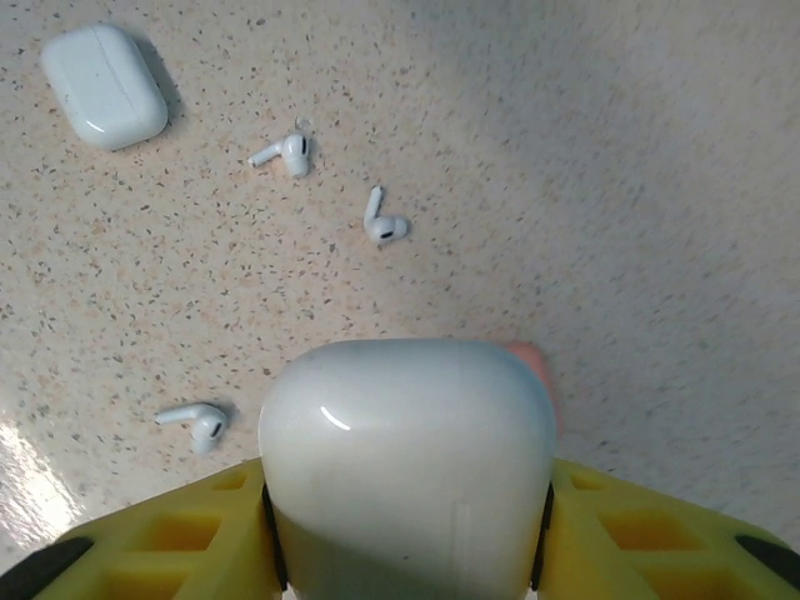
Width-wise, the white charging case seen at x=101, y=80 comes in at 1.7 in.
